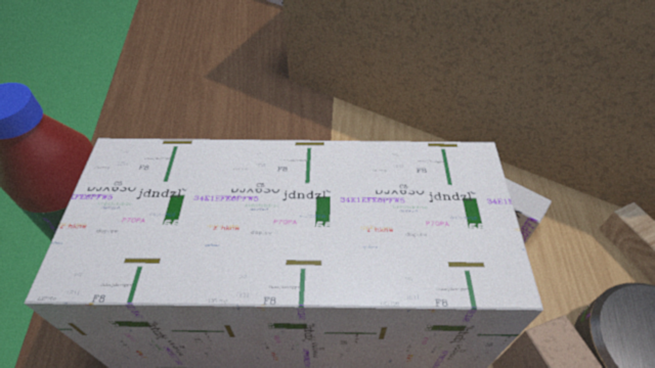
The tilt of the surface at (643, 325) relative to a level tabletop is 0 deg.
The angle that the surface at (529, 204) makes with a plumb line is 90 deg.
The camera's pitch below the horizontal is 52 deg.
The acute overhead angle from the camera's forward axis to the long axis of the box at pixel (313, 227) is 89 deg.
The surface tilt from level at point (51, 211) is 89 deg.
